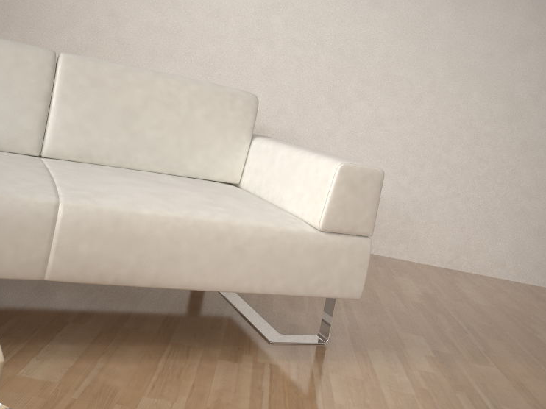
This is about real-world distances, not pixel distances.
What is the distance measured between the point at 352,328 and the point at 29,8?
2555 millimetres

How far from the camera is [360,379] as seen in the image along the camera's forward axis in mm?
1862

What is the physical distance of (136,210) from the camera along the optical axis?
1.62m

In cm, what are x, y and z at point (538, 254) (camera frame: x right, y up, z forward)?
(151, -28, 370)

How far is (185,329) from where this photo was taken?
1986 millimetres

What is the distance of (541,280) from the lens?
12.2 feet

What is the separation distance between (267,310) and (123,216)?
0.86 meters

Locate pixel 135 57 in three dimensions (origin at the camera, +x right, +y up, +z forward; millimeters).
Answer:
(-777, 822, 3573)

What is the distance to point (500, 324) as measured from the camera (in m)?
2.74

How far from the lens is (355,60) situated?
3561mm

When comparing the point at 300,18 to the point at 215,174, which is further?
the point at 300,18

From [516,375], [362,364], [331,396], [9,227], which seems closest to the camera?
[9,227]

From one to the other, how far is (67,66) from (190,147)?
0.49 m

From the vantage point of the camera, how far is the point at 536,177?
3640mm

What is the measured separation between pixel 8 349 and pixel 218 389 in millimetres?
509

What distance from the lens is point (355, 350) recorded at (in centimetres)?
209

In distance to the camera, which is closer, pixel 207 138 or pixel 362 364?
pixel 362 364

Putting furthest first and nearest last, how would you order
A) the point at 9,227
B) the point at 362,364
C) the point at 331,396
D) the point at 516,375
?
the point at 516,375, the point at 362,364, the point at 331,396, the point at 9,227

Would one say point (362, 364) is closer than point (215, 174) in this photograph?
Yes

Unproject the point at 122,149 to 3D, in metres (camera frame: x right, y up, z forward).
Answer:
(-0.50, 0.18, 2.16)

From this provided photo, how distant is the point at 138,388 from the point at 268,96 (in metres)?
2.29

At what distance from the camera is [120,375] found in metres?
1.61

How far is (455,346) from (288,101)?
5.74 ft
